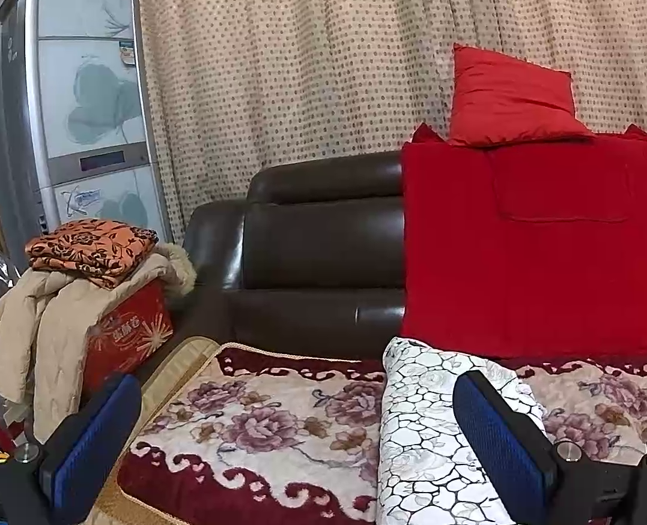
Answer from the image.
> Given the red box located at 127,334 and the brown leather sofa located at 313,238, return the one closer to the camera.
The red box
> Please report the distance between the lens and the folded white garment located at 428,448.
~41.9 cm
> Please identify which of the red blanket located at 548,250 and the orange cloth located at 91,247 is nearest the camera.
The orange cloth
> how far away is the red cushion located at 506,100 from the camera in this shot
~89.7 cm
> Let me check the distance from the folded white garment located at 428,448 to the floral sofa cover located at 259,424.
~34.6 cm
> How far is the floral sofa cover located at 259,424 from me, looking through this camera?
~64.2 cm
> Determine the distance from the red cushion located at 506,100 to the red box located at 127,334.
~117.2 cm
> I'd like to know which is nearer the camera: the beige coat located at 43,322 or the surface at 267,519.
The surface at 267,519
